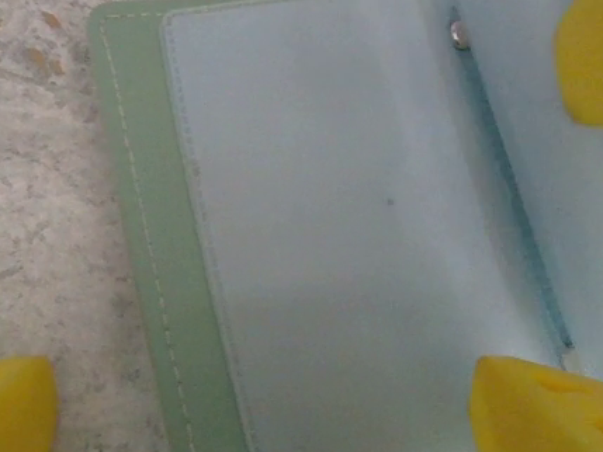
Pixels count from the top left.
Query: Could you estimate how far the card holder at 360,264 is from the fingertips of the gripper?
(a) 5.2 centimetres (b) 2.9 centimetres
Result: b
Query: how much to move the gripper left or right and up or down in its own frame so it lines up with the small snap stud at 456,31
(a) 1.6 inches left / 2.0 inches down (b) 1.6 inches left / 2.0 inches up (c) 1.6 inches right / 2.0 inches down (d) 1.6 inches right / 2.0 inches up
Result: d
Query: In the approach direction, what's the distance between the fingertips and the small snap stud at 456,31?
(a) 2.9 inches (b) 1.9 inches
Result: b
